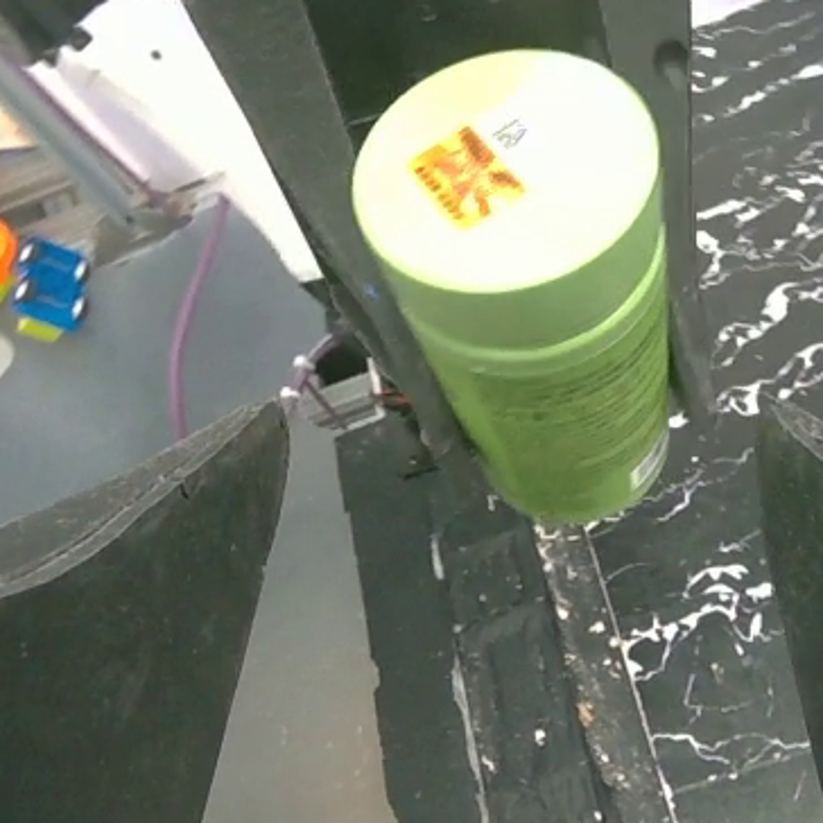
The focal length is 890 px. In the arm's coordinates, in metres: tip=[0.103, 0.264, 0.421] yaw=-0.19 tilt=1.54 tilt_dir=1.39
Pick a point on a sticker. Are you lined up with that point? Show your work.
Sticker: pixel (462, 170)
Where the gripper would land if lowered straight down: (735, 813)
Error right in the picture ≈ 0.001 m
Error up in the picture ≈ 0.029 m
Picture right, in the arm's axes = (cos(yaw), sin(yaw)) = (cos(-0.19), sin(-0.19)) = (0.982, -0.189)
Picture up, in the arm's axes = (-sin(yaw), cos(yaw)) = (0.189, 0.982)
Move = error right * picture right + error up * picture up = 0.001 * (0.982, -0.189) + 0.029 * (0.189, 0.982) = (0.006, 0.028) m
Goal = tip + move = (0.103, 0.264) + (0.006, 0.028) = (0.109, 0.292) m
Length of the move = sqrt(0.006^2 + 0.028^2) = 0.029 m
Lined up (within 0.02 m)? 0.029 >= 0.02, so no
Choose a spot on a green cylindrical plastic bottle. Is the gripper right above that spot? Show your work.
Green cylindrical plastic bottle: pixel (507, 179)
Where the gripper would land if lowered straight down: (735, 813)
Error right in the picture ≈ 0.007 m, ignoring height (the point only appears left of the landing spot because of the viewpoint)
Error up in the picture ≈ 0.025 m
Picture right, in the arm's axes = (cos(yaw), sin(yaw)) = (cos(-0.19), sin(-0.19)) = (0.982, -0.189)
Picture up, in the arm's axes = (-sin(yaw), cos(yaw)) = (0.189, 0.982)
Move = error right * picture right + error up * picture up = 0.007 * (0.982, -0.189) + 0.025 * (0.189, 0.982) = (0.012, 0.023) m
Goal = tip + move = (0.103, 0.264) + (0.012, 0.023) = (0.115, 0.287) m
Length of the move = sqrt(0.012^2 + 0.023^2) = 0.026 m
Lined up (within 0.02 m)? 0.026 >= 0.02, so no
